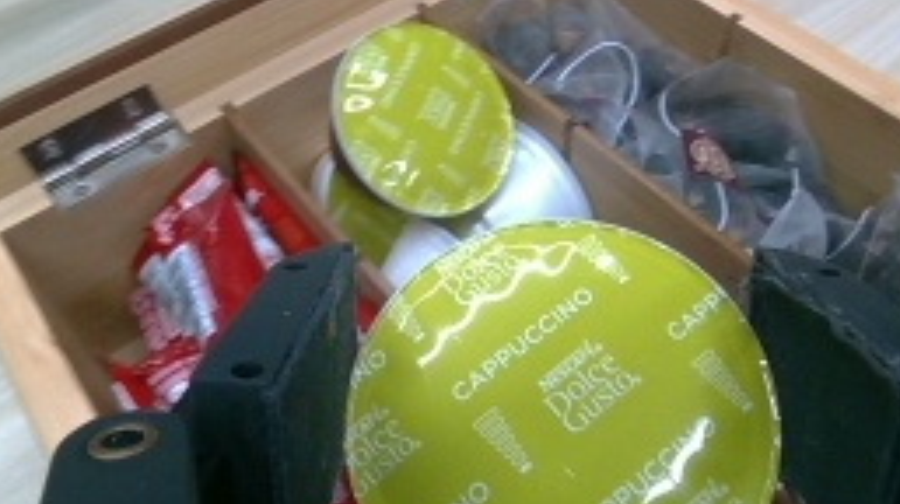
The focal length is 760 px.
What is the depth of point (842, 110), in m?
0.22
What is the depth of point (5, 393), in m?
0.25
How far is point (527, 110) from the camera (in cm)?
22.1
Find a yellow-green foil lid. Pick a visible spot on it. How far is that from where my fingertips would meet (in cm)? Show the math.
Where the fingertips would meet: at (551, 316), depth ≈ 11.4 cm
Yellow-green foil lid: at (565, 428), depth ≈ 8.2 cm
Forward = object depth - fingertip depth = 8.2 - 11.4 = -3.2 cm
Right of the fingertips ≈ -0.1 cm
Down from the fingertips ≈ 1.0 cm
Distance = √(forward² + right² + down²) = √((-3.2)² + (-0.1)² + 1.0²) = 3.4 cm
